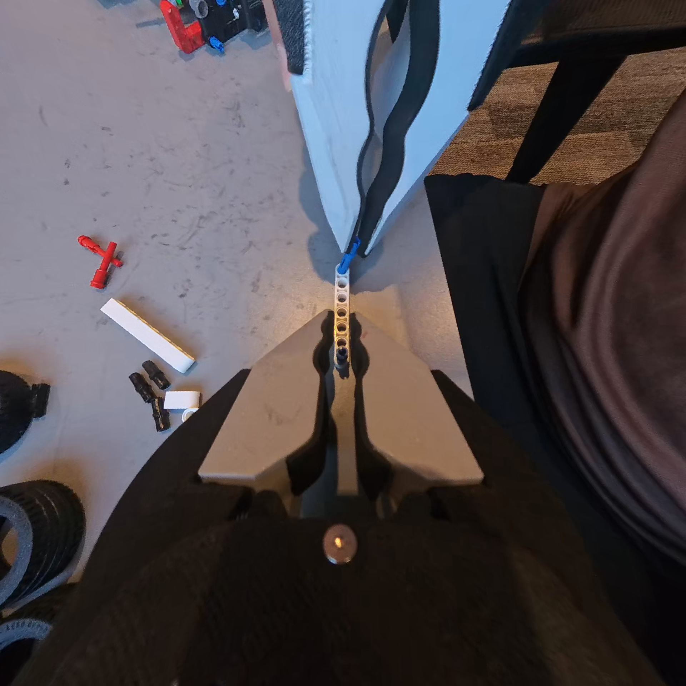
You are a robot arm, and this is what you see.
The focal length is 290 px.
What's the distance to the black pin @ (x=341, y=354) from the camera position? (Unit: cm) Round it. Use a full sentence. The range from the camera to the black pin @ (x=341, y=354) is 14 cm.
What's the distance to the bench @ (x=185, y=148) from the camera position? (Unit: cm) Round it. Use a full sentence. The range from the camera to the bench @ (x=185, y=148) is 18 cm.
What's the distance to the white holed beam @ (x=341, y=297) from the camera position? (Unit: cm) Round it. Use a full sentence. The range from the camera to the white holed beam @ (x=341, y=297) is 15 cm.
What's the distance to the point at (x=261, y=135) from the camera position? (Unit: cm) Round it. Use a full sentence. The range from the camera to the point at (x=261, y=135) is 18 cm.
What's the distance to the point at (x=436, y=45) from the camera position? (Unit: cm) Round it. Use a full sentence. The range from the camera to the point at (x=436, y=45) is 9 cm.
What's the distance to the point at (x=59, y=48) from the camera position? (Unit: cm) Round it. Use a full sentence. The range from the camera to the point at (x=59, y=48) is 19 cm.
